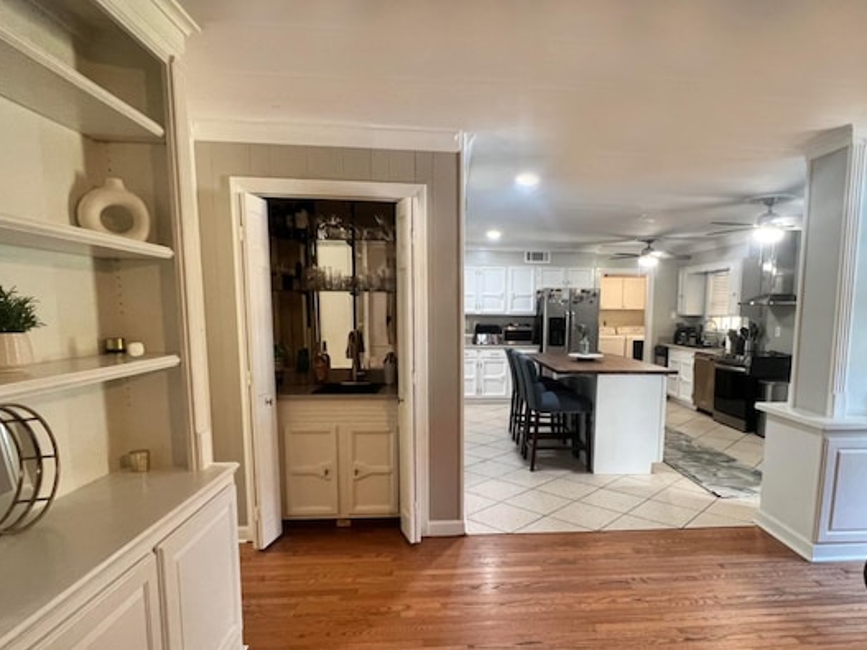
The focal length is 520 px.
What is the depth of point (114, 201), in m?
1.810
